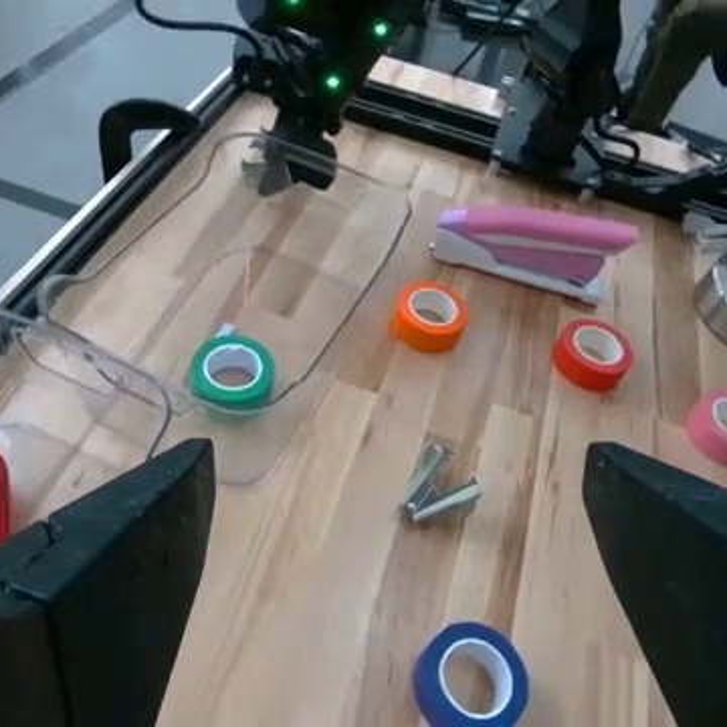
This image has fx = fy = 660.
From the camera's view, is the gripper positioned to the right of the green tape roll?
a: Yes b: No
a
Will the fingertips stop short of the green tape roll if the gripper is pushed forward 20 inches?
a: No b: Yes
a
